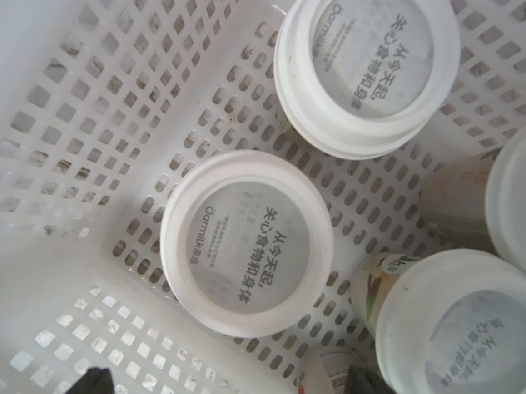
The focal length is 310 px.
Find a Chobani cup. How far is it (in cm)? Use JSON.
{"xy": [324, 373], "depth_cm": 17.5}
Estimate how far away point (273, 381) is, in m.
0.20
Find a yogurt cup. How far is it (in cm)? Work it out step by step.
Pixel: (248, 237)
Edges: (160, 243), (333, 243)
Size in the image = 333 − 160 = 173 px
Actual size ≈ 6.6 cm
Depth = focal length × actual size / size in the image = 310 × 6.6 / 173 = 11.8 cm
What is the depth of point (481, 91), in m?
0.16
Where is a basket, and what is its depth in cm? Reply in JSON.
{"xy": [106, 76], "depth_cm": 12.8}
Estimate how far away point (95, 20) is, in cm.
11.0
